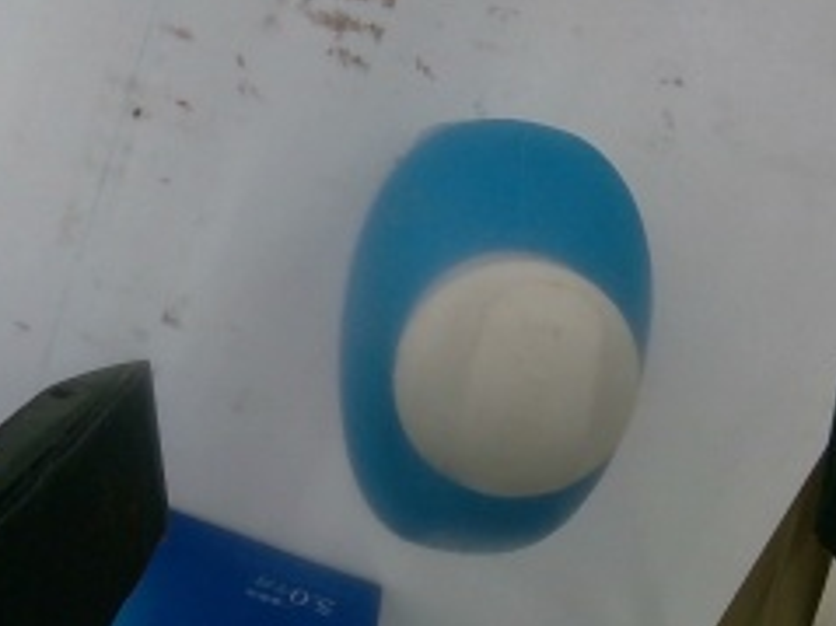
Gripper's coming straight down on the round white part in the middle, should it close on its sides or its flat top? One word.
Sides

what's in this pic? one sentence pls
A blurry top-down view of a blue oval object with a round white cap on a dirty white surface, with part of a blue box or card and a dark gripper finger at the lower left.

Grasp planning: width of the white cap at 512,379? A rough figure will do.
approximately 32 millimetres

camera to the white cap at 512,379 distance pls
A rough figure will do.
approximately 92 millimetres

